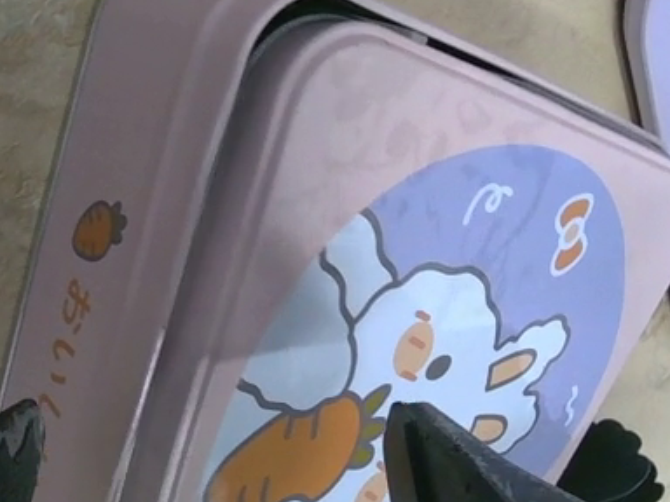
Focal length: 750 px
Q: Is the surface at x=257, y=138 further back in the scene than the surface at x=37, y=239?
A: no
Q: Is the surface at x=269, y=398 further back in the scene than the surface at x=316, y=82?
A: yes
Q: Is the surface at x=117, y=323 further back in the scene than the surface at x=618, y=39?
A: no
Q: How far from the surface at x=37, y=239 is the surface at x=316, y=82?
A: roughly 0.082 meters
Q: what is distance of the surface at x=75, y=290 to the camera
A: roughly 0.157 meters
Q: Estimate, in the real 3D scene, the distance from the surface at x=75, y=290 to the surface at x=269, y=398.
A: roughly 0.048 meters
